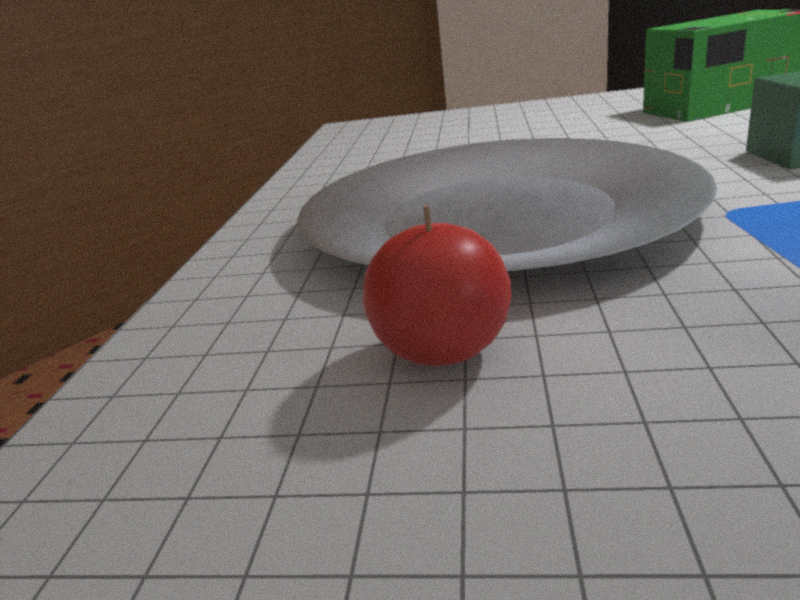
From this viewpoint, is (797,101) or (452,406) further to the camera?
(797,101)

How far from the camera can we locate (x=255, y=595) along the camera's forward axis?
171mm

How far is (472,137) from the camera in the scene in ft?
2.065

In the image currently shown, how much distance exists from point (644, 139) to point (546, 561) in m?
0.460

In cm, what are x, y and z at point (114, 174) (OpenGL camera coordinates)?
(-96.8, 42.6, -209.8)

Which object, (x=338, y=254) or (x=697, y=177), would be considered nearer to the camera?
(x=338, y=254)

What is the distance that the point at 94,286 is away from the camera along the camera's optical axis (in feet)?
6.983

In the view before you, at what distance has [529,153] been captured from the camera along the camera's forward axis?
0.495 metres

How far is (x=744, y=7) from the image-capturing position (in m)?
2.933

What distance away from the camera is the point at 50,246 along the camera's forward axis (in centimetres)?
199.6

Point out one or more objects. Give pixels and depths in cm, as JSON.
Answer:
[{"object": "plate", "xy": [516, 199], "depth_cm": 42.8}]

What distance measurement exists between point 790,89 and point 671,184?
0.377ft

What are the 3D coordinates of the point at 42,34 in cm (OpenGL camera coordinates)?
(-107.1, 79.6, -185.3)

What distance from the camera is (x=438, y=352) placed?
0.784 feet

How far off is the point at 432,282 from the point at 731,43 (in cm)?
48.5

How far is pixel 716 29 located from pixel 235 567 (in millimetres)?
581

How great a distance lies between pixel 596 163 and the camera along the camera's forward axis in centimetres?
45.5

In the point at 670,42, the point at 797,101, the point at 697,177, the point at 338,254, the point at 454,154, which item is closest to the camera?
the point at 338,254
